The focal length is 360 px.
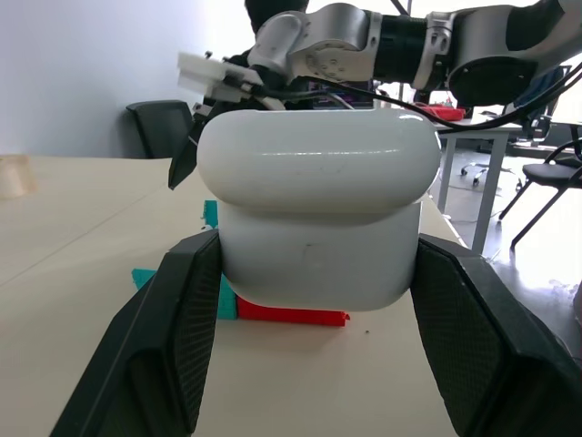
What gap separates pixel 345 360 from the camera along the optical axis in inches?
9.65

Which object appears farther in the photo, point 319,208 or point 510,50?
point 510,50

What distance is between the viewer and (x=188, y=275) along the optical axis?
7.3cm

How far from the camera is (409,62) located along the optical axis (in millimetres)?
316

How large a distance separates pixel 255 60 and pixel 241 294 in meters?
0.268

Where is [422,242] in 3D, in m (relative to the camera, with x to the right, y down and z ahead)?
(0.034, 0.006, 0.092)

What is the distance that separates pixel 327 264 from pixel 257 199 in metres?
0.023

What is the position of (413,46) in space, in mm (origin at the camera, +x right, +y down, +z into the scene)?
(106, -150, 309)

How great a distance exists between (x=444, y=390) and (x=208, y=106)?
28.0cm

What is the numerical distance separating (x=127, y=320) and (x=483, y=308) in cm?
6.3

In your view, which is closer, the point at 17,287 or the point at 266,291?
the point at 266,291

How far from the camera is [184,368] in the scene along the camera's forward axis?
0.065m

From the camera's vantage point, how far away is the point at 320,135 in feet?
0.254

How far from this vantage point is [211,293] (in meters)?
0.085

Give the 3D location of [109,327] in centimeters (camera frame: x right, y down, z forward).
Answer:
(-3.3, 1.9, 6.4)

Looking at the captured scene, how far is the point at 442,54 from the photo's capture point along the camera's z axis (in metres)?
0.303

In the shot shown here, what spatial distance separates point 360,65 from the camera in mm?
324

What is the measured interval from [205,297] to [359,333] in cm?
21.3

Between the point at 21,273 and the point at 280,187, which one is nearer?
the point at 280,187

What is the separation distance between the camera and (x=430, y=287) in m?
0.085
